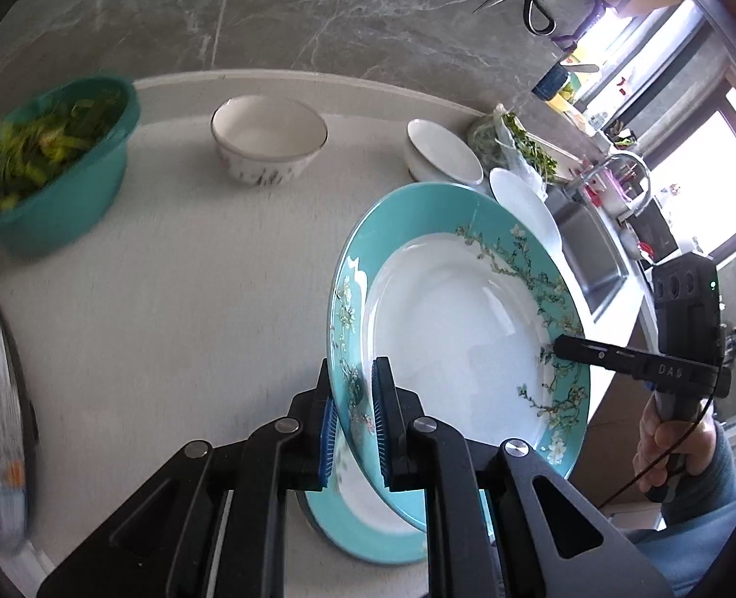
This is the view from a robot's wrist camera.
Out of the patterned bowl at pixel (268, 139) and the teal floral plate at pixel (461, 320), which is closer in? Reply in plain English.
The teal floral plate is closest.
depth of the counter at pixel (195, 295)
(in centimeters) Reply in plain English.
It's 23.0 cm away.
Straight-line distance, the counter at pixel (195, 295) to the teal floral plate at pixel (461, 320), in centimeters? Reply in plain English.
Somewhere around 21.4 cm.
